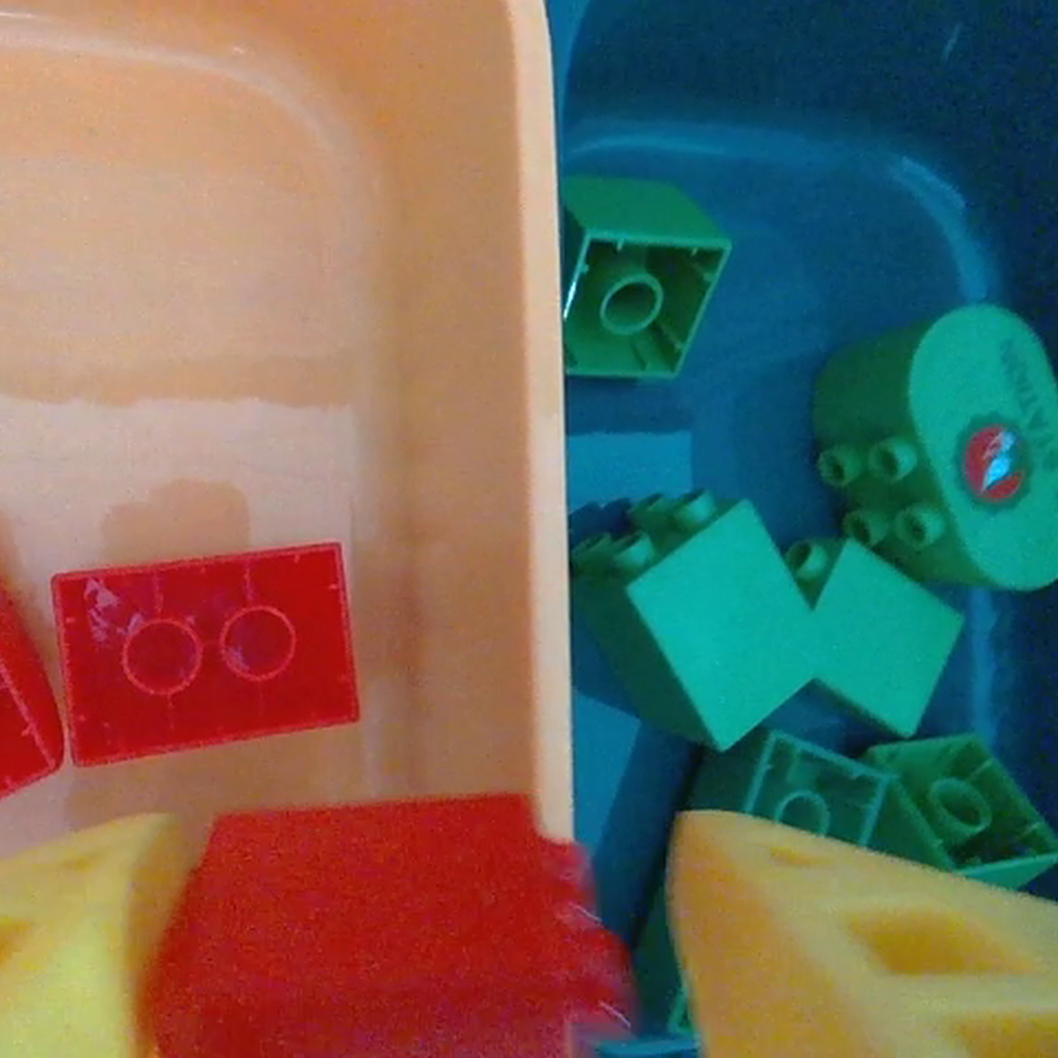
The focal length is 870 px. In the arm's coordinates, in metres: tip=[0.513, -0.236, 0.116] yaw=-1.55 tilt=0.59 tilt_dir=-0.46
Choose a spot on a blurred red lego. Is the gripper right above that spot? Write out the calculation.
Blurred red lego: at (382, 926)
Where the gripper would land: (431, 859)
Gap right in the picture ≈ -0.008 m
Gap up in the picture ≈ -0.002 m
Picture right, in the arm's axes = (cos(yaw), sin(yaw)) = (cos(-1.55), sin(-1.55)) = (0.021, -1.000)
Picture up, in the arm's axes = (-sin(yaw), cos(yaw)) = (1.000, 0.021)
Move = gap right * picture right + gap up * picture up = -0.008 * (0.021, -1.000) + (-0.002) * (1.000, 0.021) = (-0.002, 0.008) m
New position = tip + move = (0.513, -0.236) + (-0.002, 0.008) = (0.511, -0.228) m
Length of the move = sqrt((-0.002)^2 + 0.008^2) = 0.008 m
Lined up (within 0.02 m)? 0.008 < 0.02, so yes
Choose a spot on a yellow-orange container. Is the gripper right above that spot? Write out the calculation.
Yellow-orange container: at (173, 265)
Where the gripper would land: (431, 859)
Gap right in the picture ≈ -0.026 m
Gap up in the picture ≈ 0.095 m
Picture right, in the arm's axes = (cos(yaw), sin(yaw)) = (cos(-1.55), sin(-1.55)) = (0.021, -1.000)
Picture up, in the arm's axes = (-sin(yaw), cos(yaw)) = (1.000, 0.021)
Move = gap right * picture right + gap up * picture up = -0.026 * (0.021, -1.000) + 0.095 * (1.000, 0.021) = (0.094, 0.028) m
New position = tip + move = (0.513, -0.236) + (0.094, 0.028) = (0.607, -0.208) m
Length of the move = sqrt(0.094^2 + 0.028^2) = 0.098 m
Lined up (within 0.02 m)? 0.098 >= 0.02, so no
